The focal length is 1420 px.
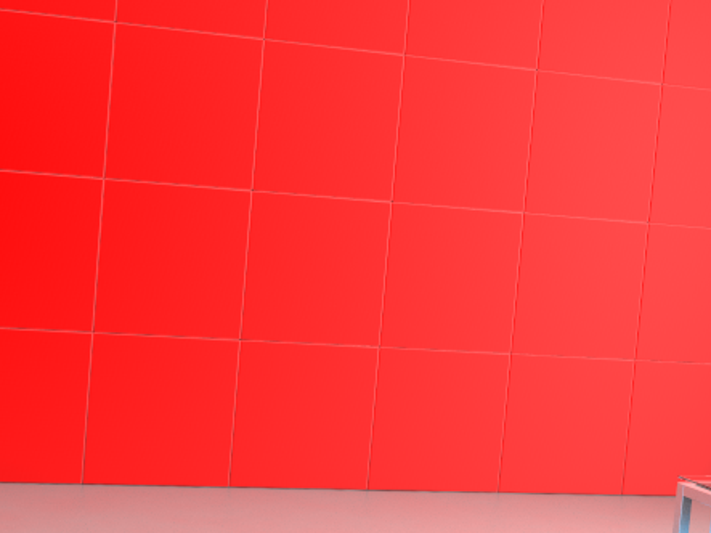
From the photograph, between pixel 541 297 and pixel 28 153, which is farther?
pixel 541 297

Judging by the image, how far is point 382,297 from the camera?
4.91 meters

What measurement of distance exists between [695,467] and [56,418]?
94.5 inches

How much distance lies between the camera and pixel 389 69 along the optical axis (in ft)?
16.0

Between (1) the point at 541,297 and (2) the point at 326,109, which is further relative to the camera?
(1) the point at 541,297

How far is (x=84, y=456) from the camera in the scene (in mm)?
4577

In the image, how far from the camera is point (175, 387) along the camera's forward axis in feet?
15.3

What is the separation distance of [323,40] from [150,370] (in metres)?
1.24

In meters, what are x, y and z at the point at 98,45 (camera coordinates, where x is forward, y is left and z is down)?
(4.51, 0.82, -0.70)

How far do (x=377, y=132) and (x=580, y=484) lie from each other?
149 centimetres

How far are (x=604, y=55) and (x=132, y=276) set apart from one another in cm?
187

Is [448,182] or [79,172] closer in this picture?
[79,172]

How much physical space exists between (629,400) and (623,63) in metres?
1.22

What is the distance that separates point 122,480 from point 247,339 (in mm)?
625

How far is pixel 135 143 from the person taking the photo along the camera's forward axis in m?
4.57

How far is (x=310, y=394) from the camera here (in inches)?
191

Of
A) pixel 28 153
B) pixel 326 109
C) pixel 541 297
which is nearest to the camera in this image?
pixel 28 153

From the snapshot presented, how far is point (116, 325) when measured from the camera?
4587mm

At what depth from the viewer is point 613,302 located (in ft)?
17.2

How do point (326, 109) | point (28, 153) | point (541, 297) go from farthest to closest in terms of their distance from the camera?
point (541, 297) > point (326, 109) > point (28, 153)

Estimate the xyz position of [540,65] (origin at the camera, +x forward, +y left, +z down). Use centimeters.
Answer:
(506, -64, -70)

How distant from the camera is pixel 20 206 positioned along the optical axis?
4.45 meters

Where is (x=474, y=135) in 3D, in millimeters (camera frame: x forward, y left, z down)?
(4990, -407, -452)
